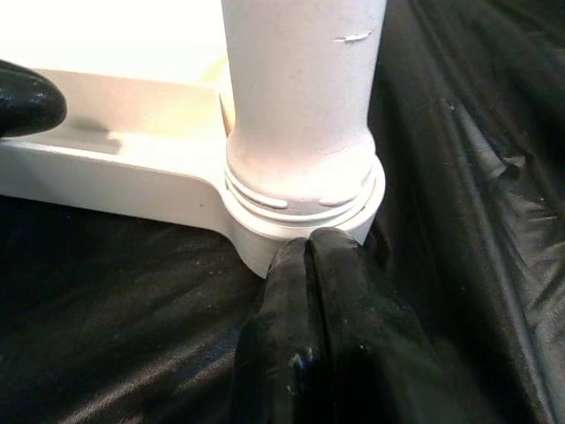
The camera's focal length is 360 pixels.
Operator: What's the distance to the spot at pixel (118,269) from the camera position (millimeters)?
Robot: 134 millimeters from the camera.
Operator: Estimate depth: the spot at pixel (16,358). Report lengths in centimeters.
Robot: 11 centimeters from the camera.
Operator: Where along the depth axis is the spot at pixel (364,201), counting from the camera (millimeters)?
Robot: Roughly 104 millimeters.
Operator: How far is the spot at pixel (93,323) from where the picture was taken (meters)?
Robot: It's about 0.12 meters away.
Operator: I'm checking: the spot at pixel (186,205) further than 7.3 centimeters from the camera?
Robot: Yes
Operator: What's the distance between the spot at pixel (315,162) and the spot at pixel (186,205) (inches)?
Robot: About 2 inches.
